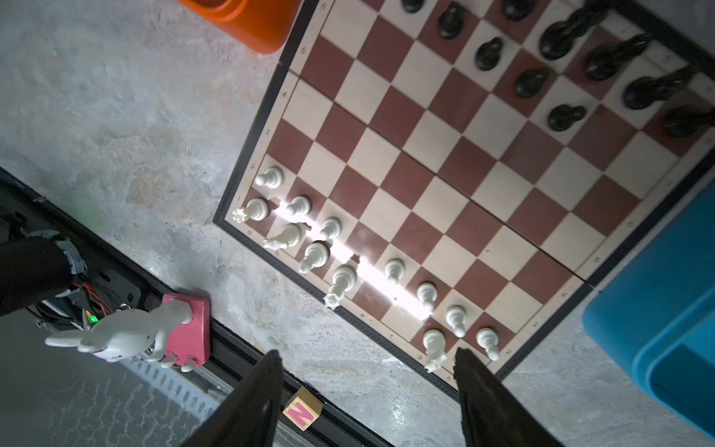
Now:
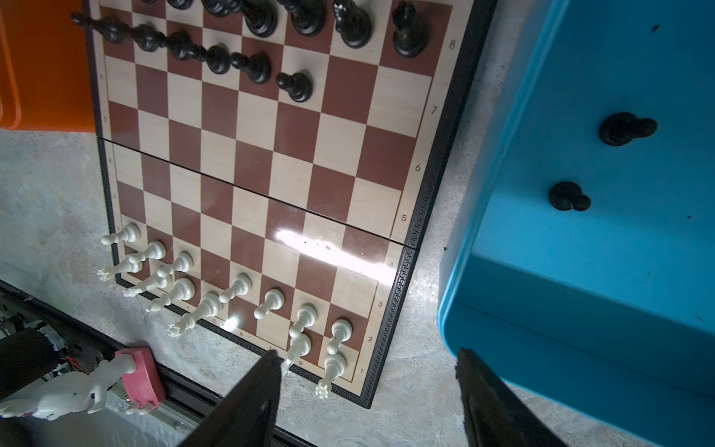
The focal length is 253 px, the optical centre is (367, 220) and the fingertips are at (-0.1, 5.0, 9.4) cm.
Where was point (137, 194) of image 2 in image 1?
[303, 142]
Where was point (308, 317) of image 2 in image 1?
[462, 319]
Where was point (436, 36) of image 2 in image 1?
[699, 131]
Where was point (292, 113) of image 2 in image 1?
[536, 135]
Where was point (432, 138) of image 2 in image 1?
[655, 206]
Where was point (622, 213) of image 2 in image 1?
out of view
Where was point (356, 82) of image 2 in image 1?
[612, 134]
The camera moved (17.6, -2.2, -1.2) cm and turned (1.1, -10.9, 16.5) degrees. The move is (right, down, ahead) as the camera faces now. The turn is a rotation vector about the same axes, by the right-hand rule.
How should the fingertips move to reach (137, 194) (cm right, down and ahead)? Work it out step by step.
In image 1: (303, 142)
Lens distortion: small
Corrected for the turn = (303, 142) rotated by (-1.1, 10.9, -16.5) degrees = (334, 164)
Parallax in x = 334 − 137 = 197 px
Pixels from centre = 334 − 367 = -33 px
Depth = (focal length × move right − pixels from centre × move ahead) ÷ parallax = (253 × 17.6 − (-33) × (-1.2)) ÷ 197 = (4452.8 − 39.6) ÷ 197 = 4413.2 ÷ 197 = 22.4 cm
Right of the camera ≈ -20.5 cm
Down from the camera ≈ -2.1 cm
Offset = (right, down, depth) − fingertips = (-20.5, -2.1, 22.4) − (-0.1, 5.0, 9.4) = (-20.4, -7.1, 13.0) cm
Between the fingers? no
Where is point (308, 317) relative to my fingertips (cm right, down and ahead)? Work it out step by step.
In image 1: (462, 319)
Lens distortion: small
Corrected for the turn = (462, 319) rotated by (-1.1, 10.9, -16.5) degrees = (551, 294)
Parallax in x = 551 − 308 = 243 px
Pixels from centre = 551 − 367 = 184 px
Depth = (focal length × move right − pixels from centre × move ahead) ÷ parallax = (253 × 17.6 − 184 × (-1.2)) ÷ 243 = (4452.8 − (-220.8)) ÷ 243 = 4673.6 ÷ 243 = 19.2 cm
Right of the camera ≈ -4.5 cm
Down from the camera ≈ 6.9 cm
Offset = (right, down, depth) − fingertips = (-4.5, 6.9, 19.2) − (-0.1, 5.0, 9.4) = (-4.4, 1.9, 9.8) cm
Between the fingers? no
